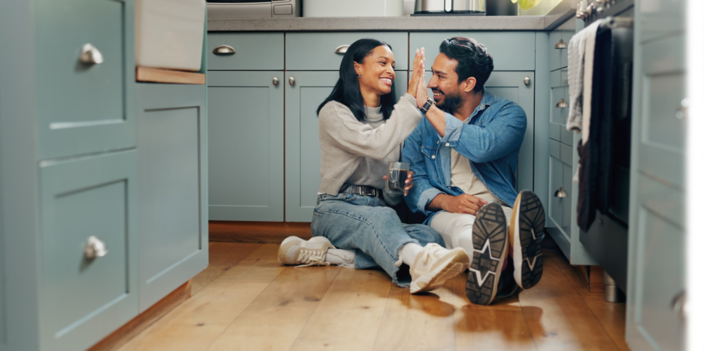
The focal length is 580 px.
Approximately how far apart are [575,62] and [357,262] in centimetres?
98

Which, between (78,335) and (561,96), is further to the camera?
(561,96)

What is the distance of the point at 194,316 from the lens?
60.9 inches

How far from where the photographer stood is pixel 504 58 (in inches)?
89.7

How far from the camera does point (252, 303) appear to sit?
1653mm

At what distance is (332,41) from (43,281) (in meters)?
1.58

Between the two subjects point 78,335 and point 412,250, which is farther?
point 412,250

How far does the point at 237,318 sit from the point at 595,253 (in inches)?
38.5

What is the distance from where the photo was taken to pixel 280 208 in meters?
2.45

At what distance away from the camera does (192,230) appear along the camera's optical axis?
5.44ft

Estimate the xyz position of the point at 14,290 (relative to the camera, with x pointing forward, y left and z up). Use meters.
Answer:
(1.01, 0.59, -0.20)

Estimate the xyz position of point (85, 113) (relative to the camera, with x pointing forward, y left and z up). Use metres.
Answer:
(1.14, 0.52, 0.12)

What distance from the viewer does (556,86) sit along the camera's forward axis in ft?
6.89

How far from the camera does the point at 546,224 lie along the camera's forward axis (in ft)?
7.39

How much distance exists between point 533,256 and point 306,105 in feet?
3.83

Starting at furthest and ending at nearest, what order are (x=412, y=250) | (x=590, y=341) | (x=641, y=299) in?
1. (x=412, y=250)
2. (x=590, y=341)
3. (x=641, y=299)

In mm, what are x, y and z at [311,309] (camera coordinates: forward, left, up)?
(1603, 110, -366)

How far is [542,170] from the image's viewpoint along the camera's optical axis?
7.45 ft

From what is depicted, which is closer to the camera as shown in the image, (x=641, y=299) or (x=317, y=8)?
(x=641, y=299)

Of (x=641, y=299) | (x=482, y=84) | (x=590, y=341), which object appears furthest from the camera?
(x=482, y=84)

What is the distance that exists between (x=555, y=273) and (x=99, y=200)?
57.9 inches

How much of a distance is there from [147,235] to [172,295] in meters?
0.30

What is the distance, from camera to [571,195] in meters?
1.84
